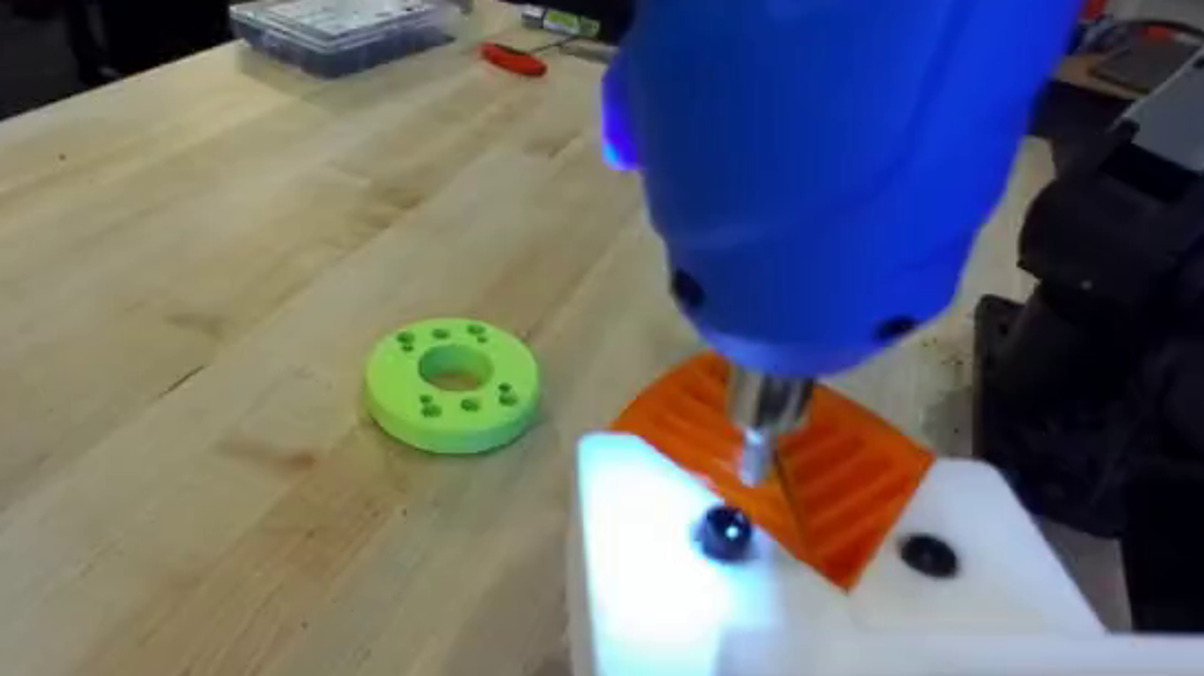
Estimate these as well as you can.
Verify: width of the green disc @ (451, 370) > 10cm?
no
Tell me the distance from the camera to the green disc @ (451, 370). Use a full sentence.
The depth at the green disc @ (451, 370) is 42.8cm.
